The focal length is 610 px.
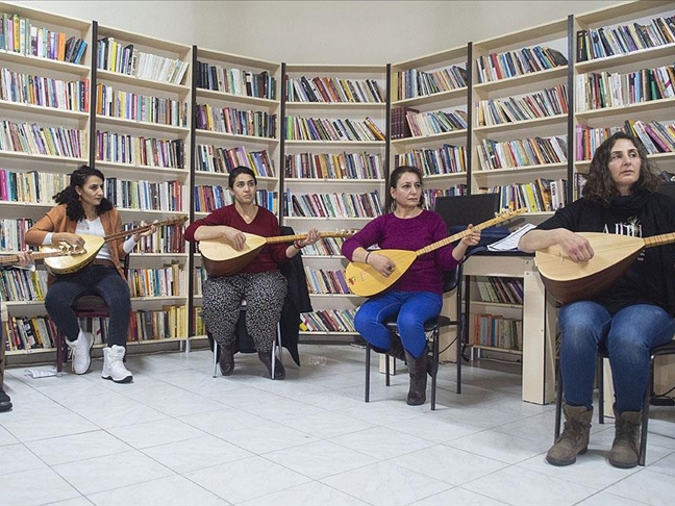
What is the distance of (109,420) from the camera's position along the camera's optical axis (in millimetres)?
2407

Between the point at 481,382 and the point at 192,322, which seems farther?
the point at 192,322

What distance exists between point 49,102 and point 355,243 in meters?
2.22

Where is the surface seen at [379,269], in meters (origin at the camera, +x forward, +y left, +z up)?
(2.81, -0.19, -0.07)

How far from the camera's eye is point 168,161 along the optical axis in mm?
4223

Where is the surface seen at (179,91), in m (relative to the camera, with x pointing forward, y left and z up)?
(4.33, 1.14, 1.17)

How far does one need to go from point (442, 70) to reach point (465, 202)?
1316 mm

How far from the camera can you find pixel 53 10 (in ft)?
12.9

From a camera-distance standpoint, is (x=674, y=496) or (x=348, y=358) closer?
(x=674, y=496)

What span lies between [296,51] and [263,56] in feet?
0.92

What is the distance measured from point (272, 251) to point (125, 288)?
826mm

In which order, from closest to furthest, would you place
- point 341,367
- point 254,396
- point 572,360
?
point 572,360, point 254,396, point 341,367

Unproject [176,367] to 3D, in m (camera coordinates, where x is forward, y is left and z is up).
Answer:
(3.61, 0.97, -0.69)

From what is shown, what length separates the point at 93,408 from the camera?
2.58 metres

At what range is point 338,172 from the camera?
471 centimetres

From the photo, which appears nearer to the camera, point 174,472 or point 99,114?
point 174,472

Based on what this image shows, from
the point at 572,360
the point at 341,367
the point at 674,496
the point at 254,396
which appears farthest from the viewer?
the point at 341,367

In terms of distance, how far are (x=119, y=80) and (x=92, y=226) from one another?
124 cm

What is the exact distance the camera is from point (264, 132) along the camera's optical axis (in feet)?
15.3

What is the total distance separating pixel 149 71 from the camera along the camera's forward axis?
4156 mm

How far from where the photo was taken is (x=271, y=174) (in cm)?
469

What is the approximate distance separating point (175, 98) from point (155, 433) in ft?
9.69

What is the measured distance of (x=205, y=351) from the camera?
423cm
